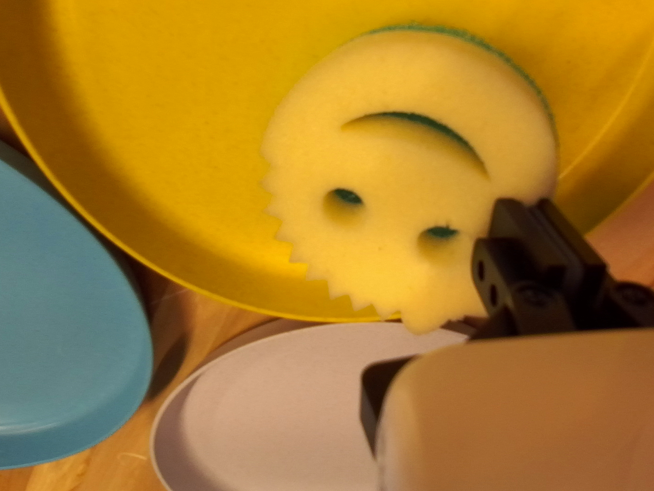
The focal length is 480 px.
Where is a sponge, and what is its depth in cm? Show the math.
Location: (403, 182)
Endpoints: (332, 298), (472, 42)
Size in the image = sqrt((472 - 332)**2 + (298 - 42)**2) = 292 px
Real size ~ 10.3 cm
Depth = focal length * real size / size in the image = 480 * 10.3 / 292 = 16.9 cm
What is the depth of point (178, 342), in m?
0.273
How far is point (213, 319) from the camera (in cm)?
26.5
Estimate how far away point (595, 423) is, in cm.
6.5
